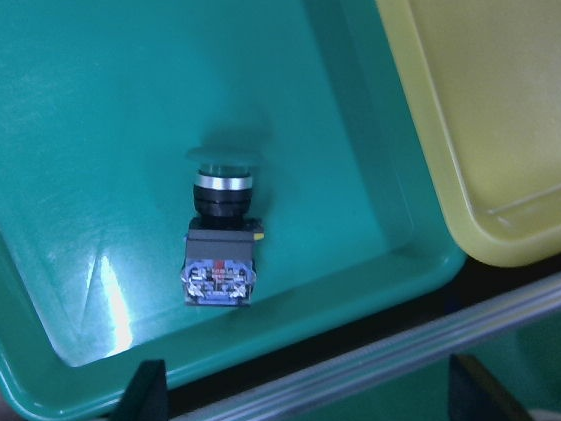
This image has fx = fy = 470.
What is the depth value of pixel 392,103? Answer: Close to 23.3 cm.
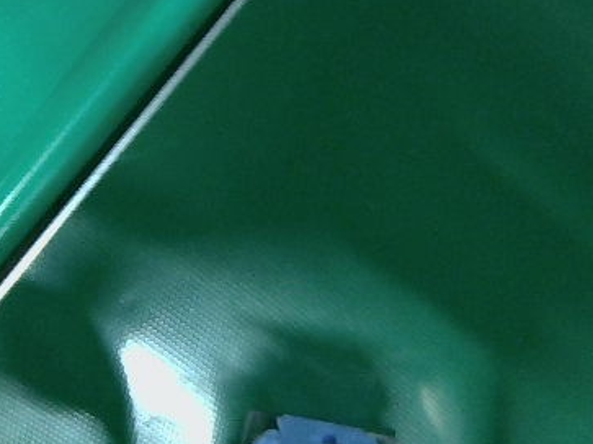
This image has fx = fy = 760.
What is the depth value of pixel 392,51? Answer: Close to 13.9 cm.
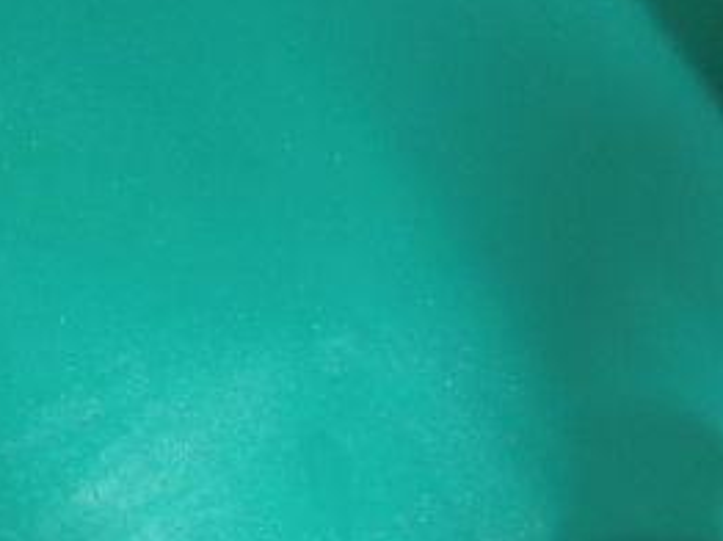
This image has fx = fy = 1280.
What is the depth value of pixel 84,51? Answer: Close to 26.3 cm.
